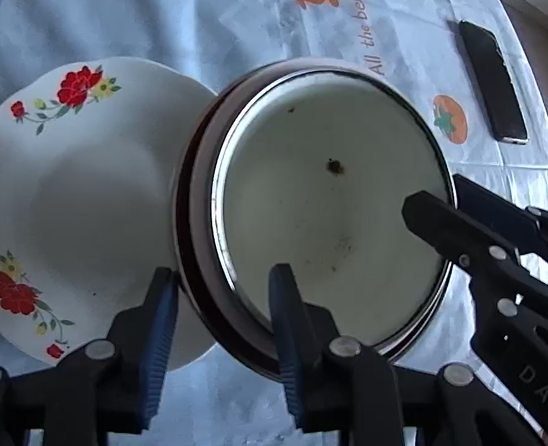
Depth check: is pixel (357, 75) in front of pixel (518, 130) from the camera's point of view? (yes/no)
yes
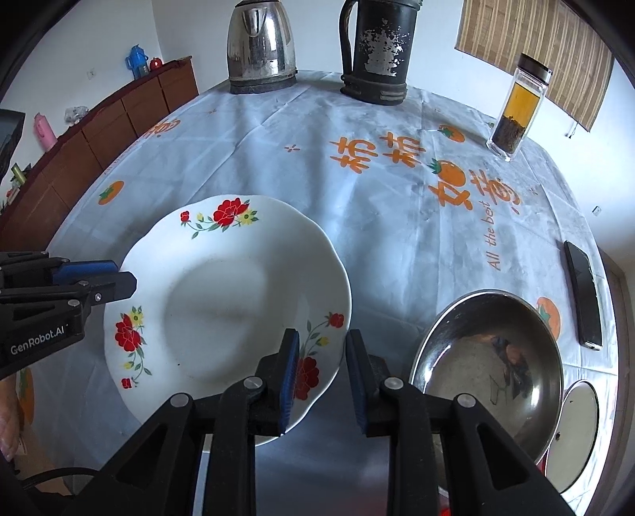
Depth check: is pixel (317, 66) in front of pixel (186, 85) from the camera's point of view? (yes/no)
yes
